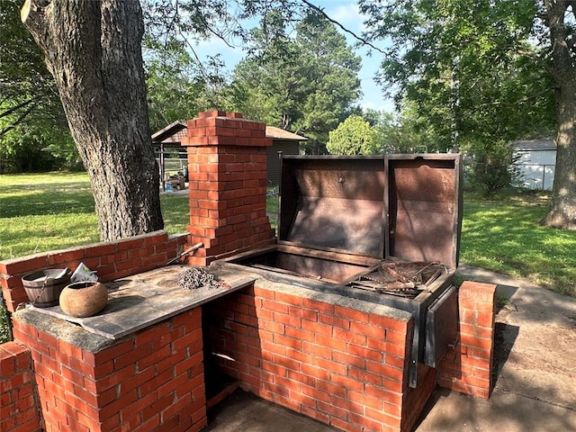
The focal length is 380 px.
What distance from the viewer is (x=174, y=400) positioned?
2.37 m

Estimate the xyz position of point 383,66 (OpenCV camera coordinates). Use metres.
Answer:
(2.91, -4.55, 11.52)

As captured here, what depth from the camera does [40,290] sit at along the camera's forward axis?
236 centimetres

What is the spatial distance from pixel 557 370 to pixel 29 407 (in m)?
3.97

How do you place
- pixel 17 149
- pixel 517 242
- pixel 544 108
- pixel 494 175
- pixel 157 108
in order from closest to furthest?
1. pixel 517 242
2. pixel 544 108
3. pixel 494 175
4. pixel 157 108
5. pixel 17 149

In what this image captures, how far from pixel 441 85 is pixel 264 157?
958cm

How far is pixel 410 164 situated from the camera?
341cm

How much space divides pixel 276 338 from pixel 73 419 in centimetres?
130

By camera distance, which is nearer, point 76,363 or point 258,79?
point 76,363

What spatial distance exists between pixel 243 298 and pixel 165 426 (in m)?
0.96

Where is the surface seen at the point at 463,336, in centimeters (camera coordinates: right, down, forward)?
(134, 91, 288)

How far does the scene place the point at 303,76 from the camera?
37.4 m

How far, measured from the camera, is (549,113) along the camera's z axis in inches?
443

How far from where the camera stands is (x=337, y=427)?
2541mm

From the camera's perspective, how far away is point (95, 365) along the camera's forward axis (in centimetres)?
190

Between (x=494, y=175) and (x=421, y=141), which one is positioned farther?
(x=421, y=141)

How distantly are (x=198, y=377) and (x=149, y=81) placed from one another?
13.9 m

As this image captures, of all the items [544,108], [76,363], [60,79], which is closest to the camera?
[76,363]

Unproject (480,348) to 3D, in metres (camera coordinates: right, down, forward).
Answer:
(1.43, 0.99, 2.83)

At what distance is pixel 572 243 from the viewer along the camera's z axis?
789 cm

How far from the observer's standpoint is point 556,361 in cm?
334

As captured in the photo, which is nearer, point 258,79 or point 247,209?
point 247,209

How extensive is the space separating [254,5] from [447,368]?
7172mm
